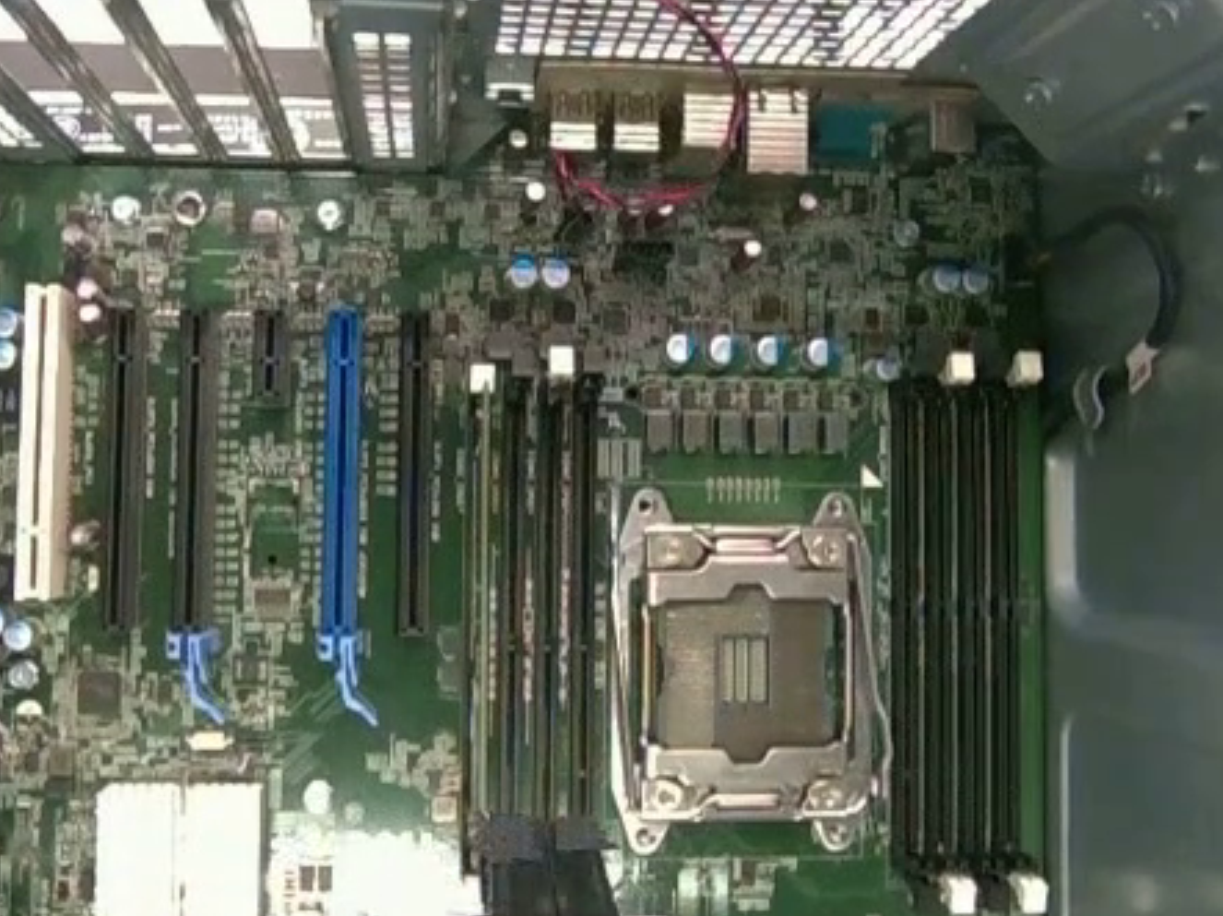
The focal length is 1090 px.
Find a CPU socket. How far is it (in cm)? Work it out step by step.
Position in the image: (745, 660)
Opposite edges: (748, 527), (748, 820)
Size in the image = 820 − 527 = 293 px
Actual size ≈ 8.4 cm
Distance = focal length × actual size ÷ size in the image = 1090 × 8.4 ÷ 293 = 31.2 cm
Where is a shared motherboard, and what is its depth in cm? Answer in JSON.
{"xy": [383, 516], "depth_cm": 31.4}
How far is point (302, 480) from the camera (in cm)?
31.3
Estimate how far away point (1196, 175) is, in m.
0.26
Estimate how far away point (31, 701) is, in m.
0.31
